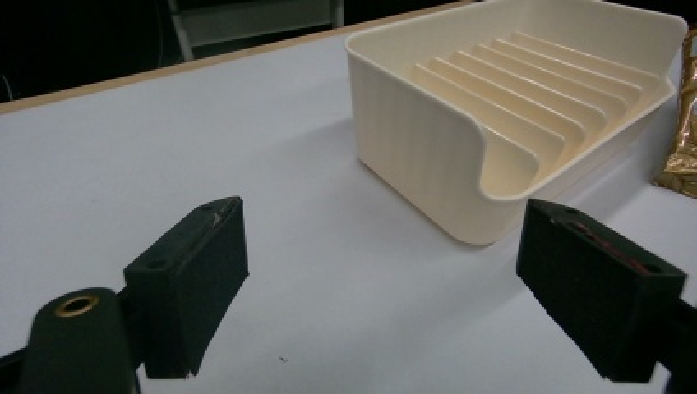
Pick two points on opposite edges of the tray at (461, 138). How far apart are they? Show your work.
Real size ≈ 21.5 cm
Opposite edges: (357, 137), (664, 102)
Size in the image = sqrt((664 - 357)^2 + (137 - 102)^2) = 309 px
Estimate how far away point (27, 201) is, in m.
0.247
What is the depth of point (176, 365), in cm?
6.9
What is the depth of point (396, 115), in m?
0.207
